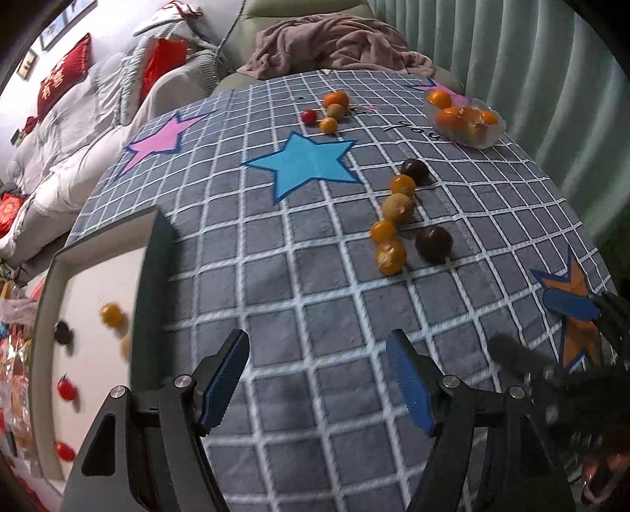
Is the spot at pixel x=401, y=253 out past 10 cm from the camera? Yes.
